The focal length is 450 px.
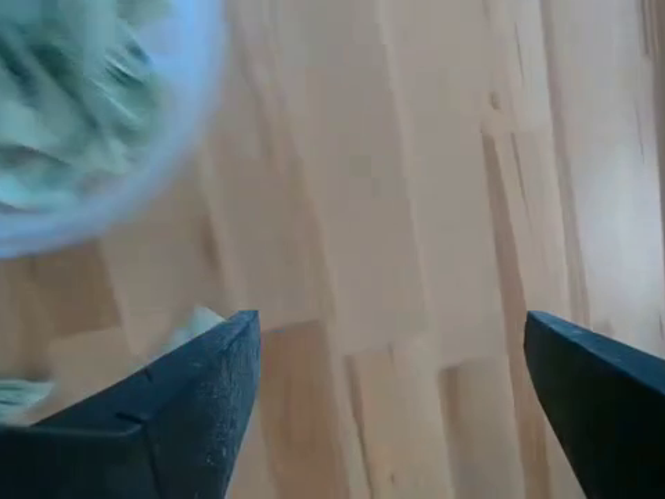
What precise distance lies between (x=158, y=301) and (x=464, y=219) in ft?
0.486

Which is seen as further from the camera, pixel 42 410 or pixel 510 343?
pixel 510 343

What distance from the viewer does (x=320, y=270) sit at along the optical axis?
208 millimetres

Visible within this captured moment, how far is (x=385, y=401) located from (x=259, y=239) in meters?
0.103

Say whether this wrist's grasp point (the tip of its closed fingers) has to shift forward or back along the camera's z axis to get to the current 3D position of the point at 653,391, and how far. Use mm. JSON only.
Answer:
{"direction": "back", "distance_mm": 44}

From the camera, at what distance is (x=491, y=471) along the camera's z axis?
0.247 meters

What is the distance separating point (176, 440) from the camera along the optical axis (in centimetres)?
6.8

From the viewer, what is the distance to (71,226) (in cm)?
17.9

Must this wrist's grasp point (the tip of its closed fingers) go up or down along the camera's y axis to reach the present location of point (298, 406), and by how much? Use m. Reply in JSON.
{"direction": "down", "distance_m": 0.055}

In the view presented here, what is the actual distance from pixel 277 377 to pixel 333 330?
33 mm

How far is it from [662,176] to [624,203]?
0.033 meters

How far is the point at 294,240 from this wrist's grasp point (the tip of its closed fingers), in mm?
103

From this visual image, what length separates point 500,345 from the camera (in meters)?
0.239

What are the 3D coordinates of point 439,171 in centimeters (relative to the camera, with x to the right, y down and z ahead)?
(5.3, -3.8, 21.9)

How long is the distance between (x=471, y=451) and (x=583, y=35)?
0.760 feet

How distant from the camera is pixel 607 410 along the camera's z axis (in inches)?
2.93

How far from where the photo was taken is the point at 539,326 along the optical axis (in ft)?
0.316

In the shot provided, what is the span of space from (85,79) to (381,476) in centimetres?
22.3

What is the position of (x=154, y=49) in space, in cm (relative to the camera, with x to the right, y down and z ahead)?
(-7.0, -7.9, 18.0)

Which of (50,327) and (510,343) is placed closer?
(50,327)

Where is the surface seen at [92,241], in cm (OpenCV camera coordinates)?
(-9.5, -0.3, 18.2)

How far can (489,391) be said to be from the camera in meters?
0.240

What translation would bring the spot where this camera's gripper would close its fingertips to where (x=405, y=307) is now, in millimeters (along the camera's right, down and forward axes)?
(21, 10, 113)

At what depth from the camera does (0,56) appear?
0.167 m

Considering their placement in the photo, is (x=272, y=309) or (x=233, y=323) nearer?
(x=233, y=323)

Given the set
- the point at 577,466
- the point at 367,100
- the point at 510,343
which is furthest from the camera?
the point at 510,343

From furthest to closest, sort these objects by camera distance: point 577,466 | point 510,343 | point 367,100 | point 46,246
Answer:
1. point 510,343
2. point 367,100
3. point 46,246
4. point 577,466
